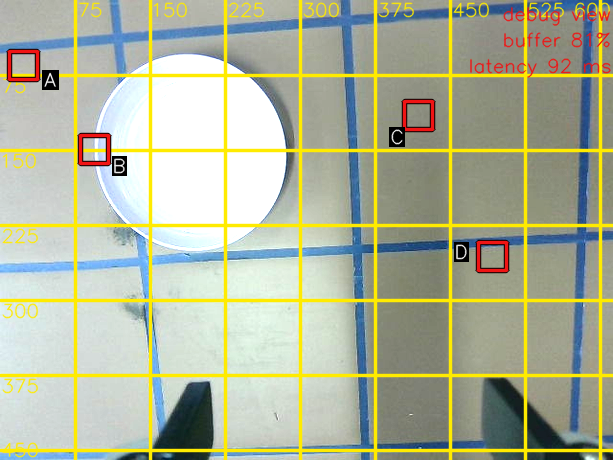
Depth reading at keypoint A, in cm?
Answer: 47.5 centimetres
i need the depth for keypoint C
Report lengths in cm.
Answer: 46.5 centimetres
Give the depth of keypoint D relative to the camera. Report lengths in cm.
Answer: 48.3 centimetres
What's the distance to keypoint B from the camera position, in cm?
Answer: 48.5 centimetres
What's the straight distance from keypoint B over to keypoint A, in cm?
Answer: 11.6 centimetres
